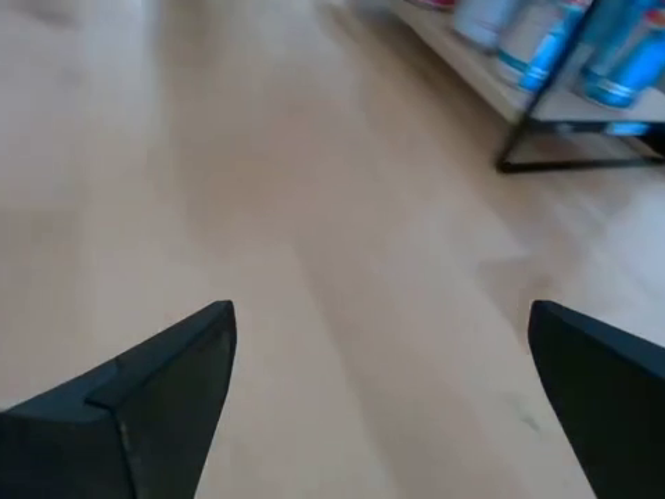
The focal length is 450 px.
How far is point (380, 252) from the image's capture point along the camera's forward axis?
0.243 m

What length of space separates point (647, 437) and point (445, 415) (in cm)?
12.0

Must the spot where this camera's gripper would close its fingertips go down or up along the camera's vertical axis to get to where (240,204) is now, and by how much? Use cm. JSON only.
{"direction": "up", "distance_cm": 4.3}

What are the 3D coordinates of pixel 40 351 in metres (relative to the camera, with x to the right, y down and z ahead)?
(-0.108, 0.038, 0.169)

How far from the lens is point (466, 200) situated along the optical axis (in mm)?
295

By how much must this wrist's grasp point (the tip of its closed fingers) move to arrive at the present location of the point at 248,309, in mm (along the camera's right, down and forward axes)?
(-49, 9, 92)

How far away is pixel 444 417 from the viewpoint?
0.185 metres

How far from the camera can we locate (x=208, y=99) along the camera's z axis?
12.33 inches

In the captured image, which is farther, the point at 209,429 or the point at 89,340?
the point at 89,340

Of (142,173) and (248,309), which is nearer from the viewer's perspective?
(248,309)

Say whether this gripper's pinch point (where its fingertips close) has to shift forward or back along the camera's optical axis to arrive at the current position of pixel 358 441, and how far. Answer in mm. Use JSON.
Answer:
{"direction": "forward", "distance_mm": 62}

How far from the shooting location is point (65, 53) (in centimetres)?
31.5

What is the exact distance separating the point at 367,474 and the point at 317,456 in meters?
0.019

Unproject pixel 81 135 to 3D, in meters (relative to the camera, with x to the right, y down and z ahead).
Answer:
(-0.143, -0.065, 0.258)

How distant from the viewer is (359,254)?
9.43 inches

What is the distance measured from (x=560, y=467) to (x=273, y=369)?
0.123 m

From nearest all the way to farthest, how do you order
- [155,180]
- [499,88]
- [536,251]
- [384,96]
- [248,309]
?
[248,309] → [155,180] → [536,251] → [499,88] → [384,96]

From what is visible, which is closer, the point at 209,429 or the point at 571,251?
the point at 209,429

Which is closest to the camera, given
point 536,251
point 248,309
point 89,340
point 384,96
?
point 89,340

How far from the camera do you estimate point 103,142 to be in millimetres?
258

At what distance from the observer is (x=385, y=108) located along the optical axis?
359 millimetres

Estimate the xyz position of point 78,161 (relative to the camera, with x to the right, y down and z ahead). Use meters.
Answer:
(-0.136, -0.047, 0.242)

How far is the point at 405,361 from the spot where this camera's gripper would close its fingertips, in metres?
0.098

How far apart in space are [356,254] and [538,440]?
11.8 centimetres

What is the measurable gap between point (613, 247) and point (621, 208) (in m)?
0.055

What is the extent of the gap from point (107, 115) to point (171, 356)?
248 mm

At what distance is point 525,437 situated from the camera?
7.35 inches
